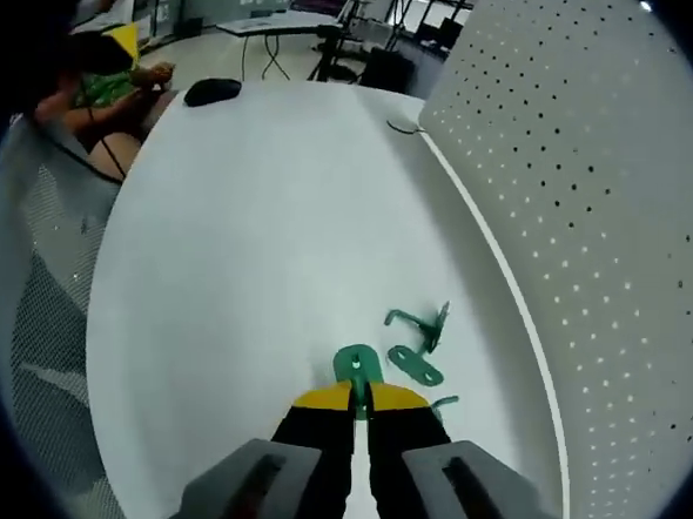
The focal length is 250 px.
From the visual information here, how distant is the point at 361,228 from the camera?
0.226m

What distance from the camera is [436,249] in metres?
0.234

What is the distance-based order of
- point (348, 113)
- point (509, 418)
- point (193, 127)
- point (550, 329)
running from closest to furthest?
point (509, 418), point (550, 329), point (193, 127), point (348, 113)

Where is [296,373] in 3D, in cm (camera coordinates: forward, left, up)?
(15.0, 3.4, -7.6)

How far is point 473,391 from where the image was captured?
0.541 ft

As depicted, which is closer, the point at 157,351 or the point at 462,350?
the point at 157,351

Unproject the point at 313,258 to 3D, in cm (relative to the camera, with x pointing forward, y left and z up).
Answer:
(19.8, 2.7, 0.1)

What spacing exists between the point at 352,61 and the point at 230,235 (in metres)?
4.038

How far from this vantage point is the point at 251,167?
0.783 ft

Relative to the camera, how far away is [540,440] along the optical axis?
0.463 feet

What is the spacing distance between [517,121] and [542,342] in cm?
23.9

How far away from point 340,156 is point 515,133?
0.205m

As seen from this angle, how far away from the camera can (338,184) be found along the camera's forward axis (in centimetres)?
25.0

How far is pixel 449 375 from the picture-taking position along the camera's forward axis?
0.557ft

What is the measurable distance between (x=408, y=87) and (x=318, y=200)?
238.1cm

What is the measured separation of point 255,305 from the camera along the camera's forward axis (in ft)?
0.552

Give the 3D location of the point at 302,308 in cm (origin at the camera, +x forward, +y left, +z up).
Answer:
(17.6, 3.2, -3.5)

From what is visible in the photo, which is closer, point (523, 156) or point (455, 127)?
point (523, 156)

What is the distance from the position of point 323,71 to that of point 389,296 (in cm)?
79.3

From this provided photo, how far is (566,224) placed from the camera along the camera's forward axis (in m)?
0.160

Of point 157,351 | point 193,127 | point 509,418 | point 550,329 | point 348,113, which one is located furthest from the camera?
point 348,113

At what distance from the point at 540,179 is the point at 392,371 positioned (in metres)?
0.228

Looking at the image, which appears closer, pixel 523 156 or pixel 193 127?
pixel 523 156
